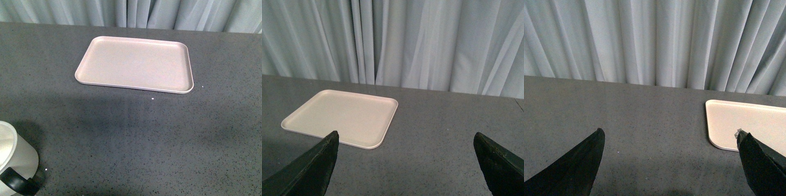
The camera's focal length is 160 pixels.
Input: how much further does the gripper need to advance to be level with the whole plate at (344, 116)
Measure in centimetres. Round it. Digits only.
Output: 34
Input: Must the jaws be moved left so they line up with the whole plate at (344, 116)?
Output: yes
